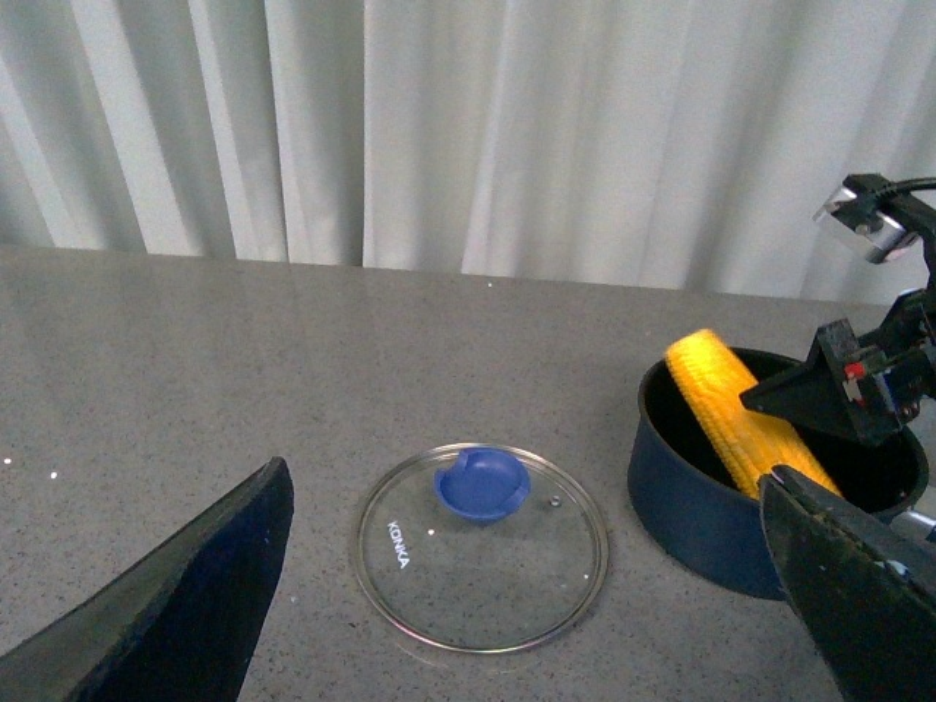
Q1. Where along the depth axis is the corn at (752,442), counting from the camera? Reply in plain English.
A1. Looking through the camera, the corn at (752,442) is about 36 cm away.

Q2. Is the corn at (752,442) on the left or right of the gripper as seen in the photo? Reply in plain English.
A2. The corn at (752,442) is positioned to the gripper's right.

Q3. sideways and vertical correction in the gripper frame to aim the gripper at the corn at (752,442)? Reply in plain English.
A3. In the tool frame, pointing the fingers straight at the corn at (752,442) calls for a shift of 17 cm to the right and 15 cm down.

